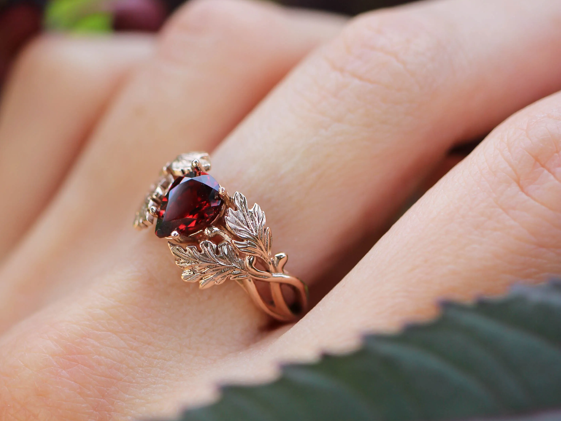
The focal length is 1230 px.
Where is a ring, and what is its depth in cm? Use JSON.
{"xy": [220, 237], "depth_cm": 11.8}
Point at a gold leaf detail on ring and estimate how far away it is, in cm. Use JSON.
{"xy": [209, 262], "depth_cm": 11.7}
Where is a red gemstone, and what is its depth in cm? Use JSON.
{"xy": [189, 206], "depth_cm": 11.7}
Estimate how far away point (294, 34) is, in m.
0.138
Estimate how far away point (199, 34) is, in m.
0.137
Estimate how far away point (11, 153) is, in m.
0.149
